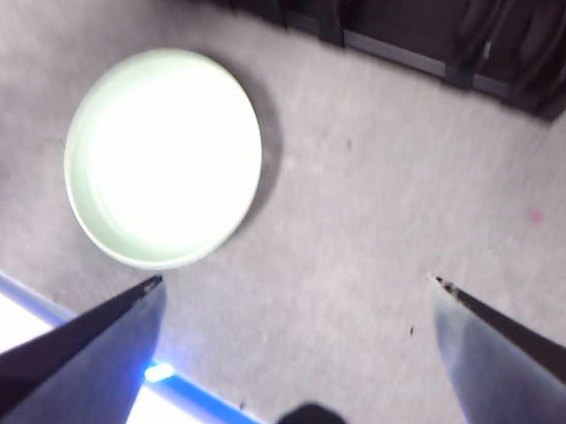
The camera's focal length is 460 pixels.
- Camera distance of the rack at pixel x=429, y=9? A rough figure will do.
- About 39 centimeters.
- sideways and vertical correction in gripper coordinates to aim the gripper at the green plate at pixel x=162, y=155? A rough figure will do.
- 14 centimeters left; 5 centimeters down.
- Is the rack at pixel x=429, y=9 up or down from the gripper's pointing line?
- Up.
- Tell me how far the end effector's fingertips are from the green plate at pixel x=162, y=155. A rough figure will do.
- About 35 centimeters.
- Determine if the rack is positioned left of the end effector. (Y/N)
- N.
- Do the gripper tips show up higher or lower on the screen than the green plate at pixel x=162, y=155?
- Lower.
